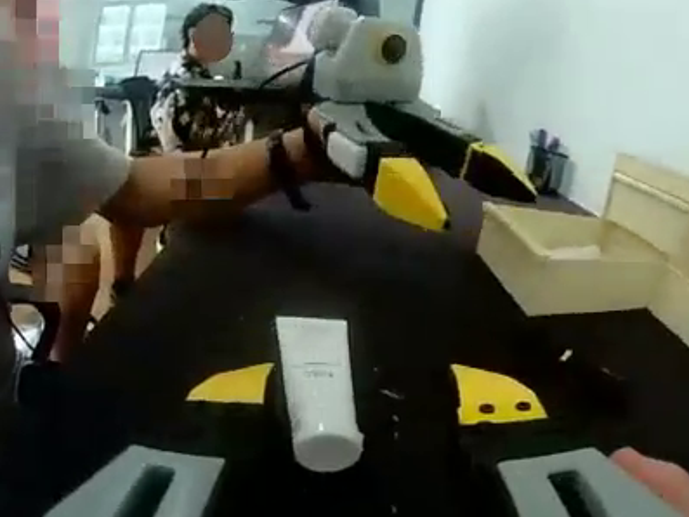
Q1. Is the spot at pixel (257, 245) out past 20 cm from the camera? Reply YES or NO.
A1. YES.

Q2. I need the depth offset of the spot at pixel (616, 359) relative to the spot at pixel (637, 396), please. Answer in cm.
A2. 3.9

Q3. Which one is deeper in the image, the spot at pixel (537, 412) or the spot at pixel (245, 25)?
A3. spot at pixel (245, 25)

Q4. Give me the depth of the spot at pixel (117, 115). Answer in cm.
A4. 201.7

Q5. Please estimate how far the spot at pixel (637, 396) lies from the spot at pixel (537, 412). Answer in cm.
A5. 19.2

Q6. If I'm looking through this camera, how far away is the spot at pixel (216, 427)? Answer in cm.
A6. 7.0

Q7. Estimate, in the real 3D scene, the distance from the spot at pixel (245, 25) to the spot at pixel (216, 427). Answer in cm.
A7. 275.4

